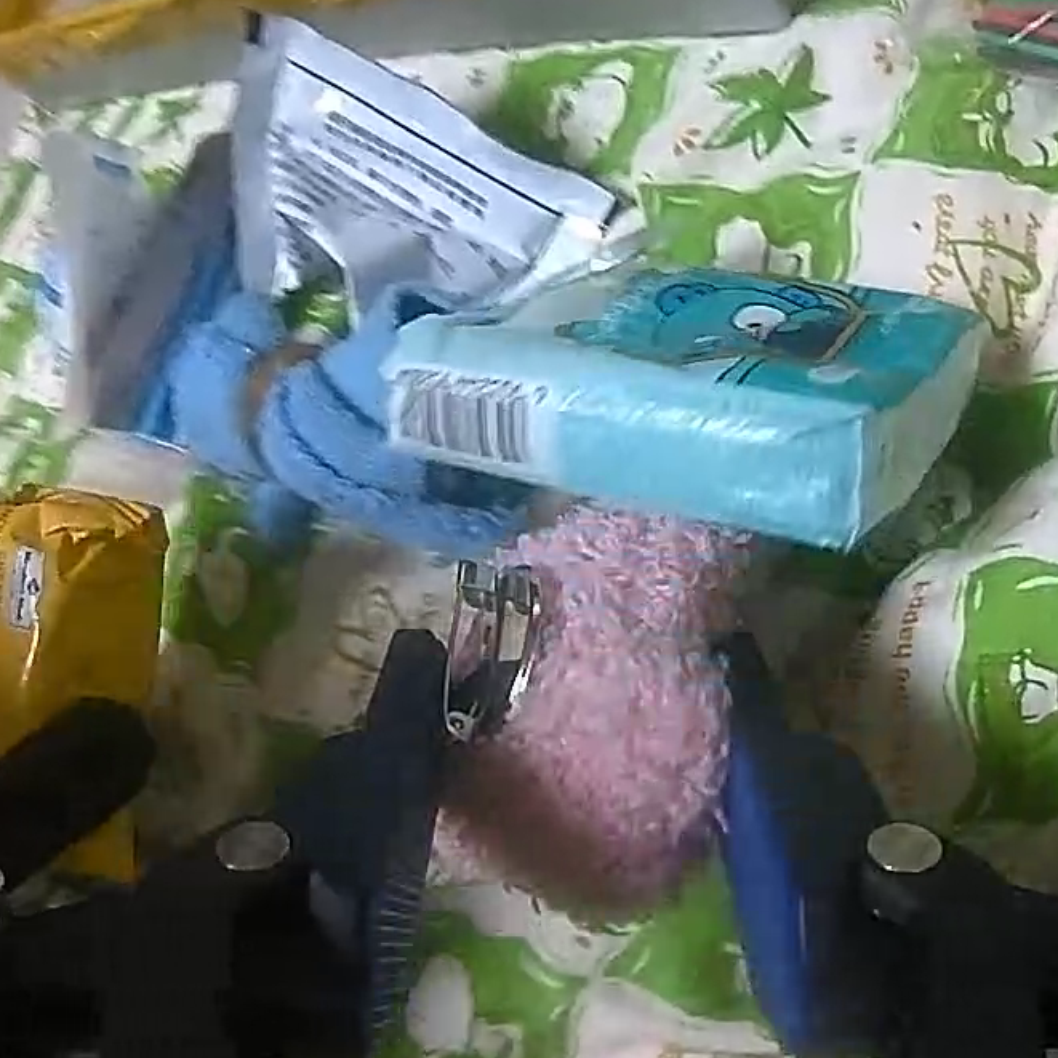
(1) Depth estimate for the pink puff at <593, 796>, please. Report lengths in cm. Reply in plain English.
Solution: The depth of the pink puff at <593, 796> is 10.6 cm.
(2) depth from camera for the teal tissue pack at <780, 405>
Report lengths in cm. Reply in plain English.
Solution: The teal tissue pack at <780, 405> appears at a camera distance of 11.2 cm.
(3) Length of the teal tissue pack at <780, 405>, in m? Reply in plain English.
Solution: Judging from the image, the teal tissue pack at <780, 405> is about 0.076 m long.
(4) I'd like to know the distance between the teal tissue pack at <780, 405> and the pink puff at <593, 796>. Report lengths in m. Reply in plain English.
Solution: The vector from the teal tissue pack at <780, 405> to the pink puff at <593, 796> has a length of 0.050 m.
